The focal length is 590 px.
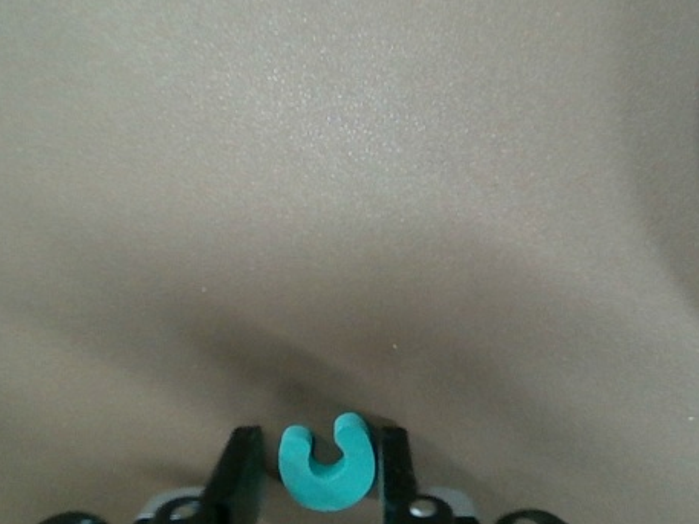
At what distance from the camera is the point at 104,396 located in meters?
0.159

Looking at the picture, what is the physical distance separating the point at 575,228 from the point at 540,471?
6.6cm

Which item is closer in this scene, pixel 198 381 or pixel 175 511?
pixel 175 511

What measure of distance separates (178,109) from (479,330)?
9.7 centimetres

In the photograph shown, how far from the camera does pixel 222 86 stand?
15.1cm

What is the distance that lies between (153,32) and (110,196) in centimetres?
4.3

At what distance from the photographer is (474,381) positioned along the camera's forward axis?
0.158m

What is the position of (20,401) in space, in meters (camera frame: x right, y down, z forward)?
(-0.087, 0.037, 0.159)

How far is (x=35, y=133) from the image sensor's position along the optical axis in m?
0.152

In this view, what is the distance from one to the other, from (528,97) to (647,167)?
1.43 inches

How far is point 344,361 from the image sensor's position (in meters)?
0.157

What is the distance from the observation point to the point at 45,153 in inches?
6.00

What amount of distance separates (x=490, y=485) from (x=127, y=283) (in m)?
0.110

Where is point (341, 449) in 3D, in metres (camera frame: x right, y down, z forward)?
(-0.002, 0.050, 0.159)

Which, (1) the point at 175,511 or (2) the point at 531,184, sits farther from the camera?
(2) the point at 531,184

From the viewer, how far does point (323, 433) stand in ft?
0.522

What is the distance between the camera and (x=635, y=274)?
15.5 cm

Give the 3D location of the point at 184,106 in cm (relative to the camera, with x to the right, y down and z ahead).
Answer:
(-4.2, -4.0, 15.1)

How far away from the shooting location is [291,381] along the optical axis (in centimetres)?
15.8

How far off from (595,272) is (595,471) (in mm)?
54
